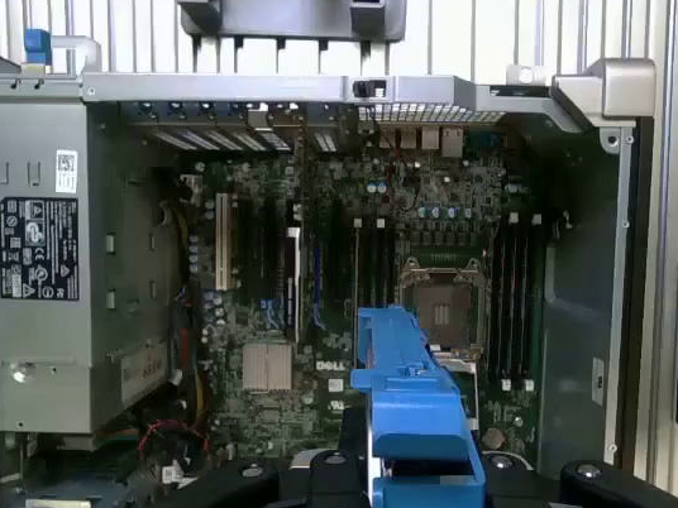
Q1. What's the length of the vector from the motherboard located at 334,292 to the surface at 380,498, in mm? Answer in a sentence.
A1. Taking depth into account, the motherboard located at 334,292 and the surface at 380,498 are 363 millimeters apart.

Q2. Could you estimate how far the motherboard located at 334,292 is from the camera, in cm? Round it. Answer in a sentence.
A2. Looking through the camera, the motherboard located at 334,292 is about 45 centimeters away.

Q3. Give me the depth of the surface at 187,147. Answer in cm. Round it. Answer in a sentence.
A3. Relative to the camera, the surface at 187,147 sits at a depth of 44 centimeters.

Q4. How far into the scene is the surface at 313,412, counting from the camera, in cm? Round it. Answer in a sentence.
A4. The estimated depth of the surface at 313,412 from the camera is 46 centimeters.

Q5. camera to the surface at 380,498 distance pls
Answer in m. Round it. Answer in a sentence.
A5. Along the camera's viewing axis, the surface at 380,498 is 0.09 meters out.

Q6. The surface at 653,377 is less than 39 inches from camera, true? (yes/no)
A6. Yes

